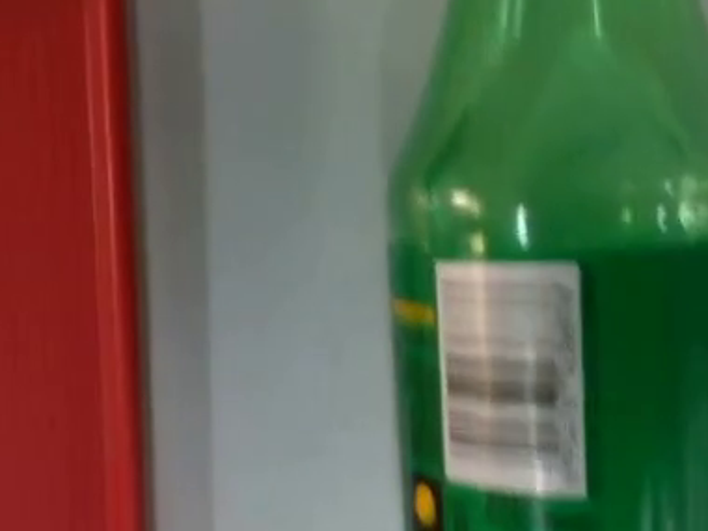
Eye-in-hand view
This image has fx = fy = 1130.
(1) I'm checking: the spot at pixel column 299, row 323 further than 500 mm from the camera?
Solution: No.
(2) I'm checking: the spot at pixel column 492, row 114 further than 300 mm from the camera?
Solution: No.
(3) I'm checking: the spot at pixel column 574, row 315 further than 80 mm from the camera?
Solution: Yes.
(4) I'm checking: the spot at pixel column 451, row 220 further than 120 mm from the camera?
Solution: Yes.
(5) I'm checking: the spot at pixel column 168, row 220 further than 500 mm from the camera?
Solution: No.
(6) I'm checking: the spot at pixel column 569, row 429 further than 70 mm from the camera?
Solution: Yes.
